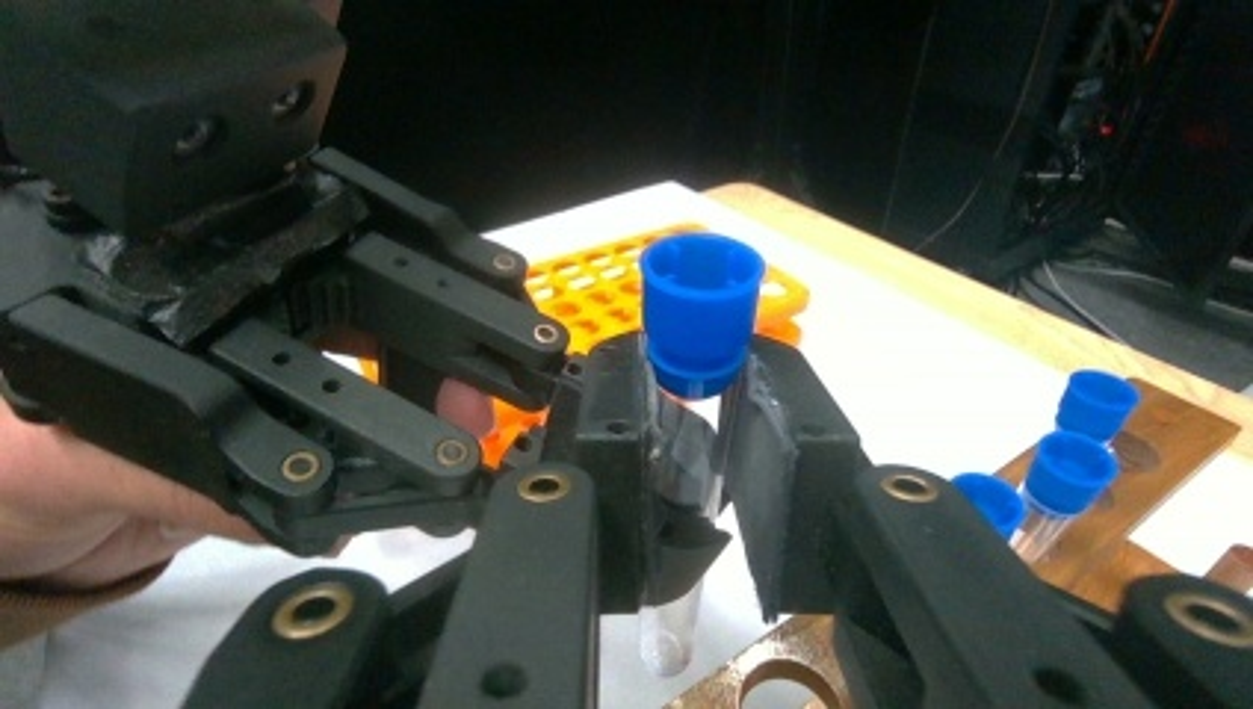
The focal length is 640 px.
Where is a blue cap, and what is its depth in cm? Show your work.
Pixel: (701, 270)
Opposite edges: (703, 234), (703, 397)
Apparent size = 397 - 234 = 163 px
Physical size ≈ 2.0 cm
Depth = focal length * physical size / apparent size = 640 * 2.0 / 163 = 7.9 cm
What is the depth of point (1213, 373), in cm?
137.4
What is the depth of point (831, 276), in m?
0.483
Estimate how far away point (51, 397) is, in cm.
11.0
